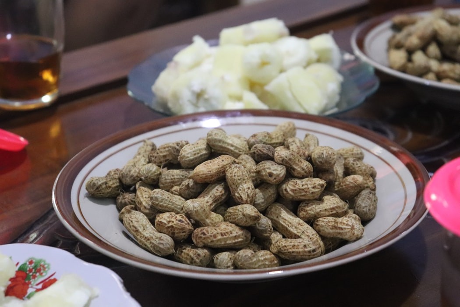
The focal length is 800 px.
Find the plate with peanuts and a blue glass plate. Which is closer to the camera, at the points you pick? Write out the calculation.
Plate with peanuts: pixel (240, 195), depth ≈ 45.1 cm
Blue glass plate: pixel (349, 72), depth ≈ 67.1 cm
Depths: 45.1 < 67.1
Answer: plate with peanuts
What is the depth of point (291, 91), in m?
0.608
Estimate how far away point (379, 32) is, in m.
0.721
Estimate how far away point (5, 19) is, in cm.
63.9
